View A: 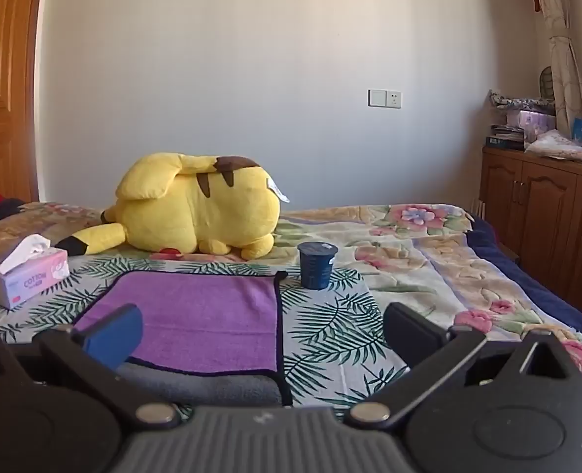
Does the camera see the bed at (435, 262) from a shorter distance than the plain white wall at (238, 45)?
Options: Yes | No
Yes

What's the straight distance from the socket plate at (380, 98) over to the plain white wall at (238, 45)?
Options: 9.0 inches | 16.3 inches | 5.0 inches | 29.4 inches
29.4 inches

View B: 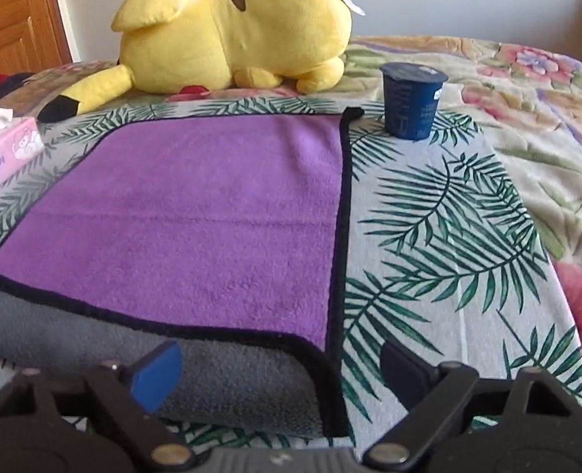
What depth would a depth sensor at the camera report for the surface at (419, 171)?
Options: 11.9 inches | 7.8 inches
11.9 inches

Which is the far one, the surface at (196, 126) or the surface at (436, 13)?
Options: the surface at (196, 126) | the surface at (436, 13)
the surface at (436, 13)

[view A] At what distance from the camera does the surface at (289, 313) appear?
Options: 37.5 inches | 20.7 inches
20.7 inches

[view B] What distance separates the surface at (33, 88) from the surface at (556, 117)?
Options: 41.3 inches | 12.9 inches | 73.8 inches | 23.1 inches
41.3 inches

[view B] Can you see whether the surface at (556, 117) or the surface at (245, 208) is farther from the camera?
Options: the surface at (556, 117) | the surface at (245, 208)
the surface at (556, 117)

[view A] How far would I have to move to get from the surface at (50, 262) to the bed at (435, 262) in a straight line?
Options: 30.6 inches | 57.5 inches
30.6 inches

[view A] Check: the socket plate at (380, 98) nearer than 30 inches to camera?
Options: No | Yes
No

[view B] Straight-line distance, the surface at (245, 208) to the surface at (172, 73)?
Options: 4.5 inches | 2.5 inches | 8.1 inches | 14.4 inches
14.4 inches

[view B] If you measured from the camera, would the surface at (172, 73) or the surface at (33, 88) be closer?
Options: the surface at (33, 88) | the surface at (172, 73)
the surface at (172, 73)

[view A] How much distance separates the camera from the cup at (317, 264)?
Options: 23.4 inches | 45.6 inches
23.4 inches

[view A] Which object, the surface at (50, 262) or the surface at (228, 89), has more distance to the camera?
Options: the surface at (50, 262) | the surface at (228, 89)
the surface at (228, 89)

